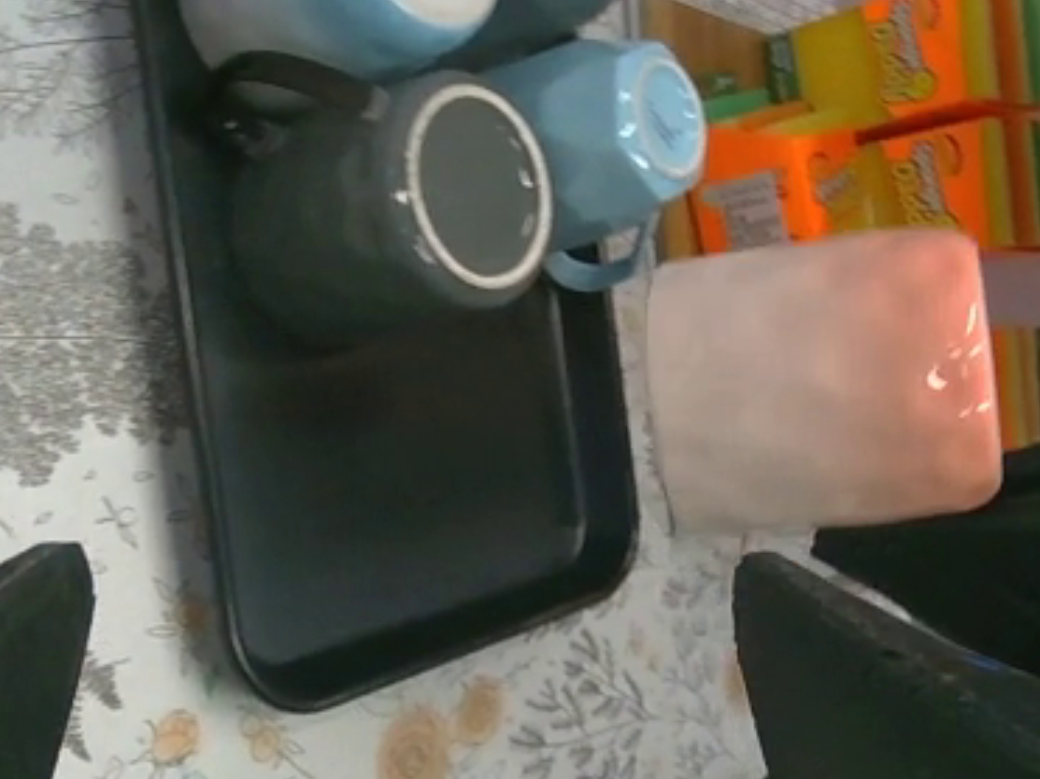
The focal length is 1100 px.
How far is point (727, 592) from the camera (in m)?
0.632
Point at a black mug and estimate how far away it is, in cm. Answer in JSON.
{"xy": [393, 208], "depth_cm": 35.4}
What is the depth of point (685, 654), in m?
0.599
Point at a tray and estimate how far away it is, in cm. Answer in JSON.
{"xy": [419, 494], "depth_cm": 46.8}
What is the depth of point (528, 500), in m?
0.516
